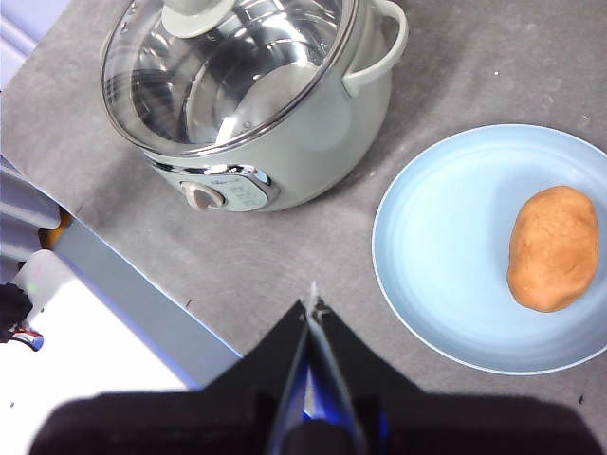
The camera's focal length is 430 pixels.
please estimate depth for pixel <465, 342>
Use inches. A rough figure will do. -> Close to 13 in.
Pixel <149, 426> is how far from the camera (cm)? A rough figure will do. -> It's roughly 5 cm from the lens.
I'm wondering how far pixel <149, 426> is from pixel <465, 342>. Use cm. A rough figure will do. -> Looks like 32 cm.
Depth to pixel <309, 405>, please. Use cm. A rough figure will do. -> That's 25 cm.
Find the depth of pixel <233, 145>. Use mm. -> It's 320 mm away.
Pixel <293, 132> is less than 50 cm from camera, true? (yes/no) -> yes
